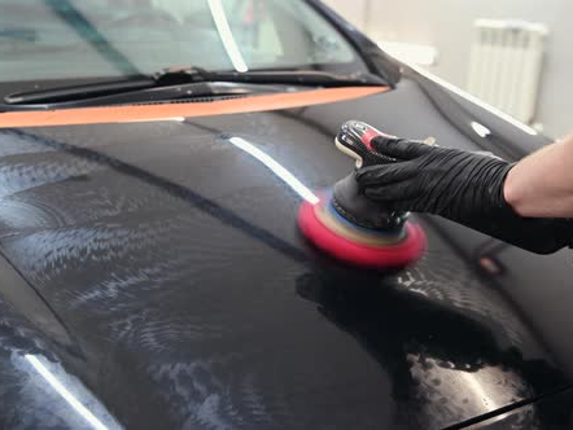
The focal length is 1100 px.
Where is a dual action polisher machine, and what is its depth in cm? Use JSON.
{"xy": [361, 214], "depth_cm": 139.9}
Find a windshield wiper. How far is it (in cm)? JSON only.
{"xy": [193, 78], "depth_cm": 182.5}
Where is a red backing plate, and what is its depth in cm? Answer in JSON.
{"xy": [362, 249], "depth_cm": 137.0}
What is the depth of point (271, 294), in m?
1.302
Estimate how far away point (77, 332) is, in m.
1.220
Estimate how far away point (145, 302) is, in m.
1.260
